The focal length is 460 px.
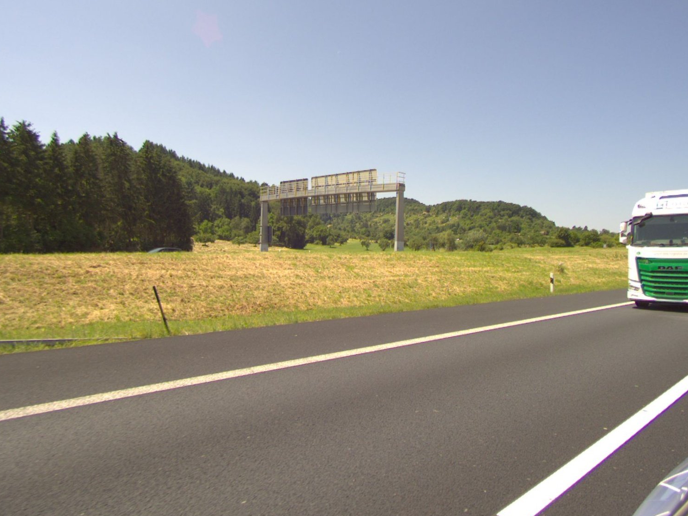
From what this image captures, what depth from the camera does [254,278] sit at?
1694cm

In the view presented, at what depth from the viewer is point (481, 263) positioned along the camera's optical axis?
32248 millimetres

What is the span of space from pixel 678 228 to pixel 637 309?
14.1ft

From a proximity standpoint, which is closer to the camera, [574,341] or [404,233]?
[574,341]

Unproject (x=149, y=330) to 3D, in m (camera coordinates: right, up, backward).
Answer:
(-3.84, -1.37, -8.77)

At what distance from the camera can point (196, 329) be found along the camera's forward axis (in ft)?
30.8

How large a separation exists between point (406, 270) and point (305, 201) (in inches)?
1179

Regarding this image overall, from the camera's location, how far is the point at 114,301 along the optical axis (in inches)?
473

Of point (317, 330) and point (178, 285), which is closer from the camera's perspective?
point (317, 330)

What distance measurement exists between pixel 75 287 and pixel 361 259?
1507 centimetres

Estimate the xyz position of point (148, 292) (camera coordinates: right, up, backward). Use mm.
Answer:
(-5837, -977, -13222)

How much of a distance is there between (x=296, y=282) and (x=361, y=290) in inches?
114

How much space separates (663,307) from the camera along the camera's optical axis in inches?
616

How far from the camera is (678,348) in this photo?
842 cm

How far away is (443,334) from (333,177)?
136 ft

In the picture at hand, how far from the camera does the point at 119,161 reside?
75.4 meters

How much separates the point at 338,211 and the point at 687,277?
36.2m

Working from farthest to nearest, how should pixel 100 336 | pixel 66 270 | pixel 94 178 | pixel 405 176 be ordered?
1. pixel 94 178
2. pixel 405 176
3. pixel 66 270
4. pixel 100 336

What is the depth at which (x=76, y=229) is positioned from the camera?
62.8m

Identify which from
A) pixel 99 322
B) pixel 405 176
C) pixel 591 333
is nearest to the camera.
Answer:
pixel 591 333

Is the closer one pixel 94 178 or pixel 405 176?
pixel 405 176

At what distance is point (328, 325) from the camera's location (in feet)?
33.2

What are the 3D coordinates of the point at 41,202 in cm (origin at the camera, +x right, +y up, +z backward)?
(-3996, 705, -5755)
